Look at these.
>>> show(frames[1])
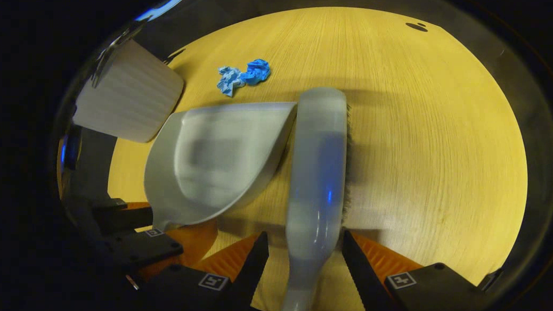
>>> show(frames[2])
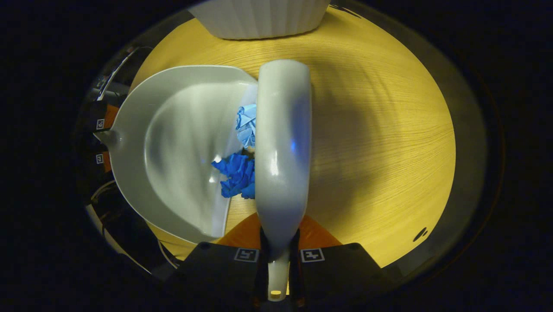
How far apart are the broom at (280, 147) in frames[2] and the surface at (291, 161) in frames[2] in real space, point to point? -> Approximately 1.1 cm.
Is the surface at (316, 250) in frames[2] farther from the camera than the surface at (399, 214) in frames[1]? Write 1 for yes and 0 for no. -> 0
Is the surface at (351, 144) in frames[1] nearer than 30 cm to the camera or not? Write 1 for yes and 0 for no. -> 1
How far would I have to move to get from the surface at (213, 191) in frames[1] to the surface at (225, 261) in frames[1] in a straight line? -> Approximately 12.2 cm.
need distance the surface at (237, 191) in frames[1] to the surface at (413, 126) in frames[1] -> Approximately 20.8 cm.
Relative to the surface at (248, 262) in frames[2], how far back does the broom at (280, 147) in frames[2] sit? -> Approximately 2.7 cm.
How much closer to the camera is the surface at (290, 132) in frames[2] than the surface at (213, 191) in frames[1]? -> 11.8 cm.
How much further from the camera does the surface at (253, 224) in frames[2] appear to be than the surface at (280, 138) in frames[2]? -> Approximately 2.8 cm.
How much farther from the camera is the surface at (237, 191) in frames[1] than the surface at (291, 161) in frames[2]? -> 10.3 cm.
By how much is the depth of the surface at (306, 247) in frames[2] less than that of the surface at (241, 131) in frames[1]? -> 12.7 cm.
